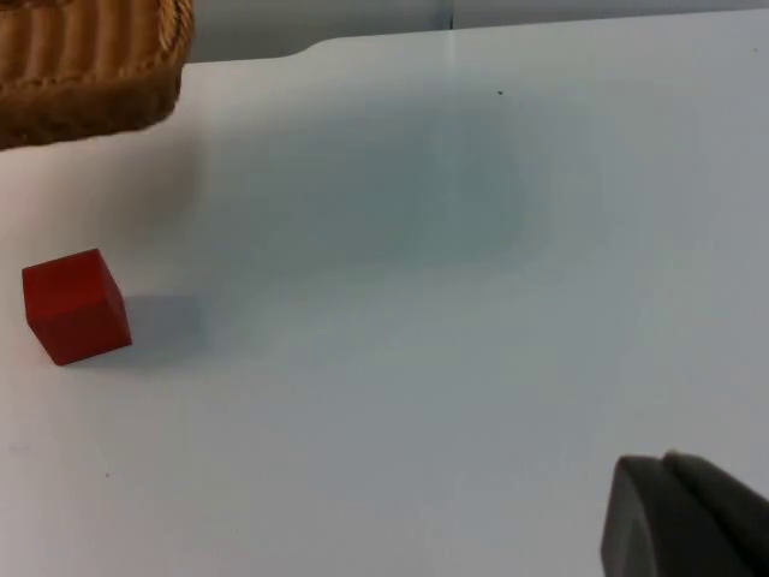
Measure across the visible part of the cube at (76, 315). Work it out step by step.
Actual span ≈ 6.7 cm
Edges: (60, 259), (88, 357)
Span in pixels = √((88 − 60)² + (357 − 259)²) = 102 px
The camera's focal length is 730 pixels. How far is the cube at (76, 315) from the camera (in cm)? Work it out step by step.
Depth = focal length × actual span / span in pixels = 730 × 6.7 / 102 = 48.0 cm
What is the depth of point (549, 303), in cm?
50.5
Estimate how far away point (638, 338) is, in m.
0.481
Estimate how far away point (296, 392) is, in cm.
46.7
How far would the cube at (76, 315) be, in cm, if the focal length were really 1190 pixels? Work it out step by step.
Depth = focal length × actual span / span in pixels = 1190 × 6.7 / 102 = 78.2 cm
